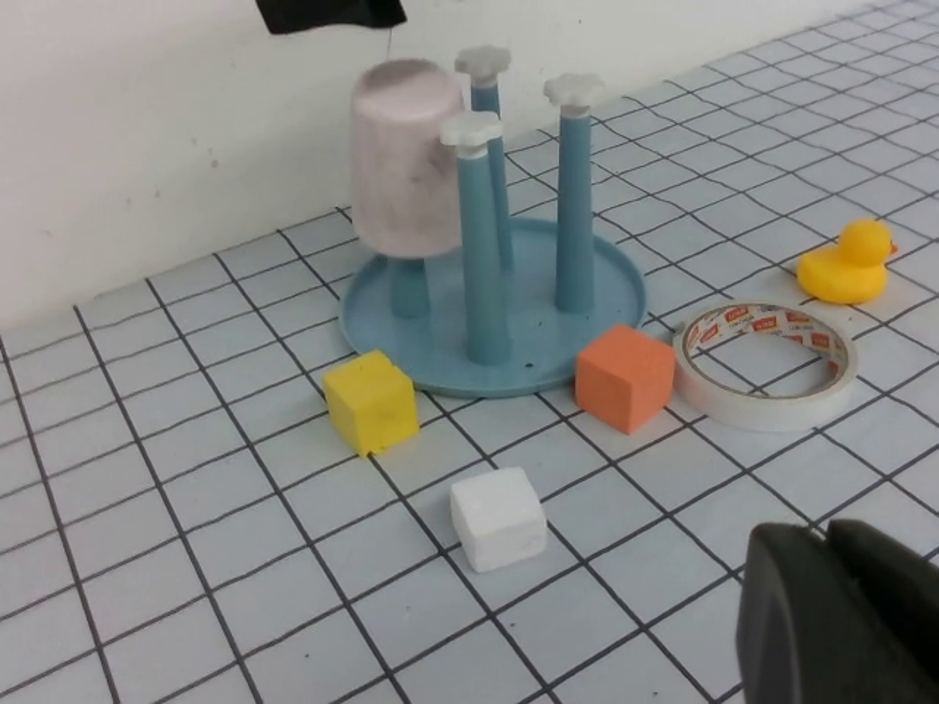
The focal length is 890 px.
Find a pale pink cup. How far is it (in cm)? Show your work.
Pixel: (407, 154)
Edges: (402, 257), (409, 59)
Size in the image = sqrt((409 - 402)^2 + (257 - 59)^2) = 198 px
Physical size ≈ 10.4 cm
Depth = focal length * physical size / size in the image = 890 * 10.4 / 198 = 46.7 cm
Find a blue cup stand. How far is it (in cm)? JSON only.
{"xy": [609, 294], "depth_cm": 55.7}
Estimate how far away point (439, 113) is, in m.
0.444
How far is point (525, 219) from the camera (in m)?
0.623
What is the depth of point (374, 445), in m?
0.455
